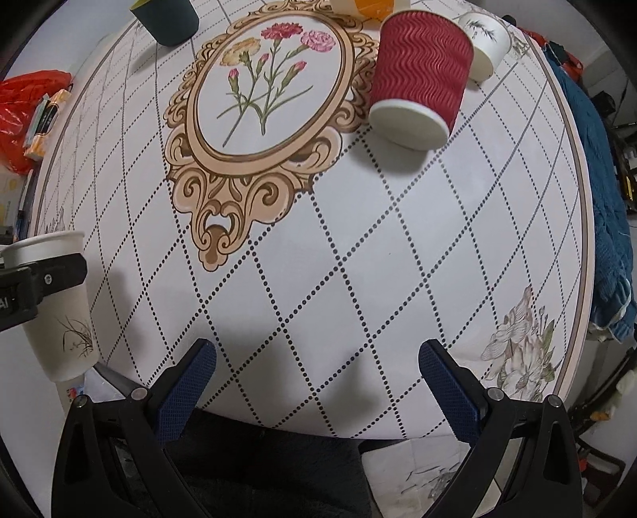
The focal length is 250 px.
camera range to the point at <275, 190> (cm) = 18.8
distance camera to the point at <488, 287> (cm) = 17.9
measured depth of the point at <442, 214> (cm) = 18.1
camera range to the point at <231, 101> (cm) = 18.8
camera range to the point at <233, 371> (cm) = 19.0
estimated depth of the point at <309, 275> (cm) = 18.7
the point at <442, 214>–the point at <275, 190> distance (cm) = 13.8
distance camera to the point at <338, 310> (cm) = 18.6
